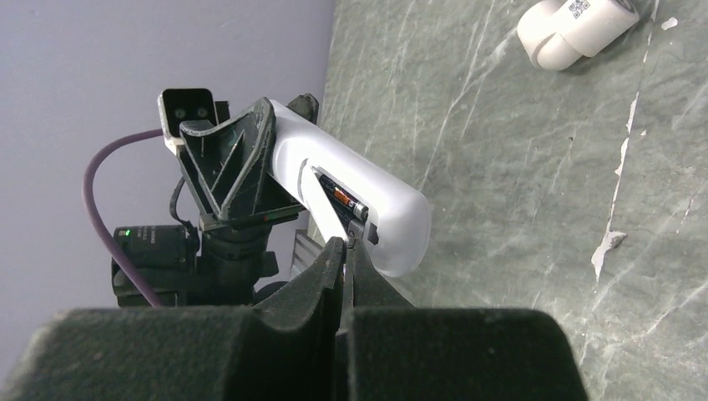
- Could you work out the distance between the spot at (402, 78) and the spot at (153, 51) in centimetres? Roughly is fine. Leave out the unit.
= 40
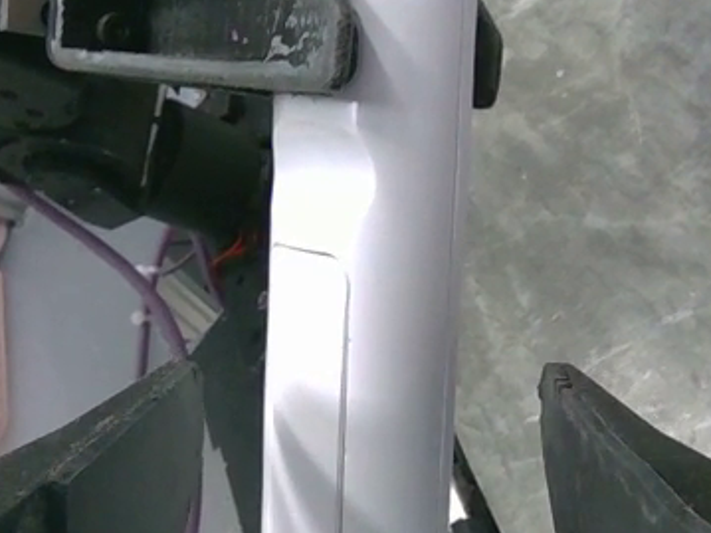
- Could you work out the distance between the spot at (121, 365) and the spot at (185, 383) in centimetres? Roughly is fine. Leave out the unit.
= 43
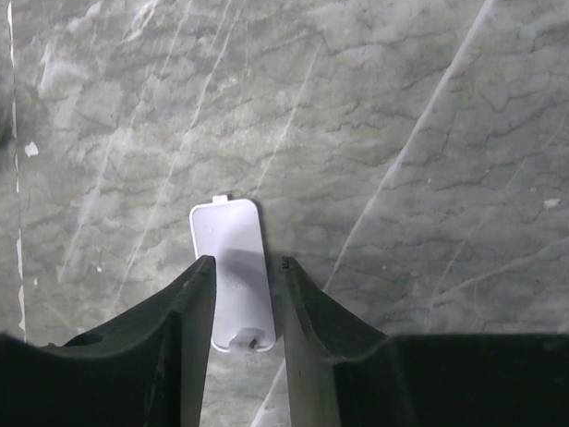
- Could you work out the distance between the spot at (551, 61) and the spot at (560, 171) in centimetres? Roughly is fine. Leave out the unit.
= 3
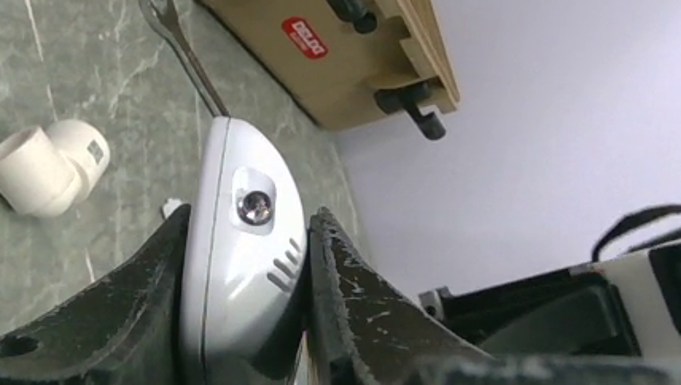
- Could you work out the distance between the spot at (540, 344) and the spot at (473, 67) in centimetres? Roughly is fine. Leave out the unit.
= 68
